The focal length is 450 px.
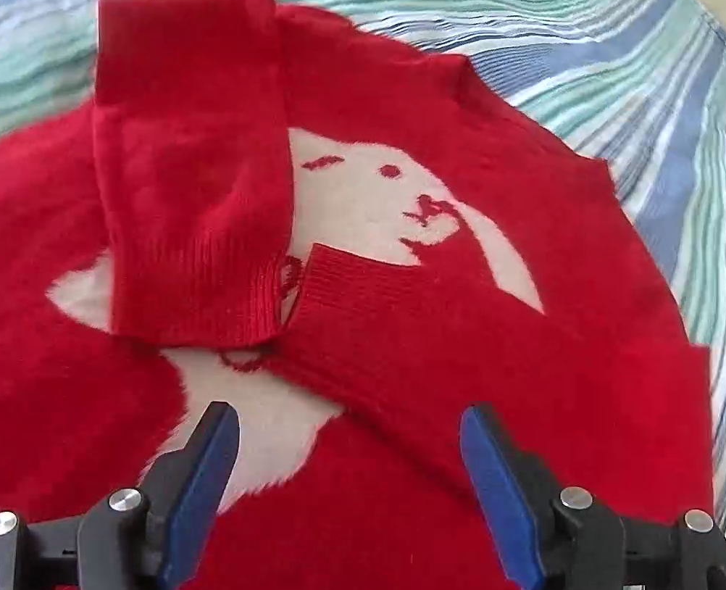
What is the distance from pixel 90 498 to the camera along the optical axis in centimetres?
11.1

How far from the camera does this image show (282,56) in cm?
24.0

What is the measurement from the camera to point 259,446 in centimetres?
14.0

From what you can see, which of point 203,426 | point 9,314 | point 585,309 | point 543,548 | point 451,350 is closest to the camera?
point 543,548

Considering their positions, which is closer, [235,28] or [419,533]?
[419,533]

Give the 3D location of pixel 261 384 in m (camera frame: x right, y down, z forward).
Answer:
(-0.035, 0.031, 0.151)

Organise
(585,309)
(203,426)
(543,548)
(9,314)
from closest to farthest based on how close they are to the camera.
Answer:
(543,548) < (203,426) < (9,314) < (585,309)

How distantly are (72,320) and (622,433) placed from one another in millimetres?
243

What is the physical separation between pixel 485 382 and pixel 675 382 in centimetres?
14.1

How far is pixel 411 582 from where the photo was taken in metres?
0.130

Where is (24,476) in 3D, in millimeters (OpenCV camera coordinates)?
(-109, 59, 105)

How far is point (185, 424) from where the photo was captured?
0.441 feet

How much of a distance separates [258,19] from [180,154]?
0.112 meters

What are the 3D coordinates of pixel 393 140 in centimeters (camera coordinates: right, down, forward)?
(1.8, -8.7, 24.3)

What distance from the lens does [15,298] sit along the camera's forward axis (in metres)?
0.130

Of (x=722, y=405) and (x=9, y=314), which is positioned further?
(x=722, y=405)

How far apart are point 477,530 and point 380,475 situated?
0.045 metres

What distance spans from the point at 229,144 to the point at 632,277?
0.239 metres

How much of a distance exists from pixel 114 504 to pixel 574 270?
232mm

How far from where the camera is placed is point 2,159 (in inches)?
6.15

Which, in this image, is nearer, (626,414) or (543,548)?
(543,548)

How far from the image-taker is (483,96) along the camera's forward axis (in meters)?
0.289

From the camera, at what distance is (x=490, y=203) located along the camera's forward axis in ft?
0.773
